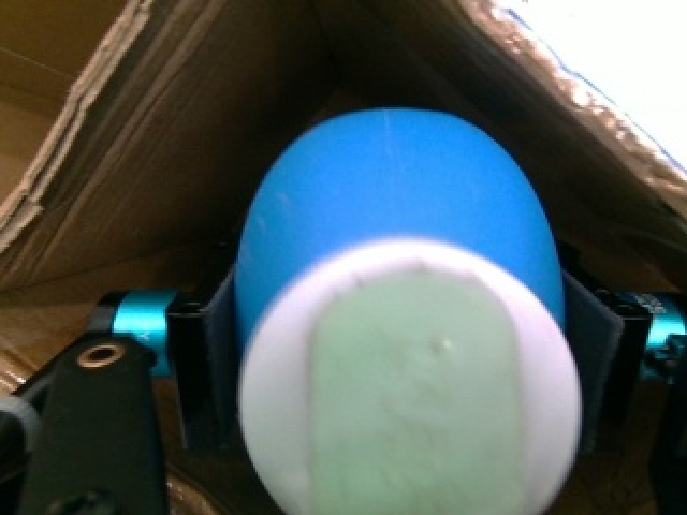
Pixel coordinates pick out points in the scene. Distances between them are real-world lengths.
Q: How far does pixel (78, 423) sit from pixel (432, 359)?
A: 1.9 inches.
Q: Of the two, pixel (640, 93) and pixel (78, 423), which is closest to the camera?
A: Pixel (78, 423).
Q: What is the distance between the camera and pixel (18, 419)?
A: 2.8 inches.
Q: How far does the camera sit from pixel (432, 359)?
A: 2.5 inches.
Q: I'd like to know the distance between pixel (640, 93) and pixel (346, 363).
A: 8.6 inches.
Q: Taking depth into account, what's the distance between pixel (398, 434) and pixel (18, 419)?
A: 2.3 inches.
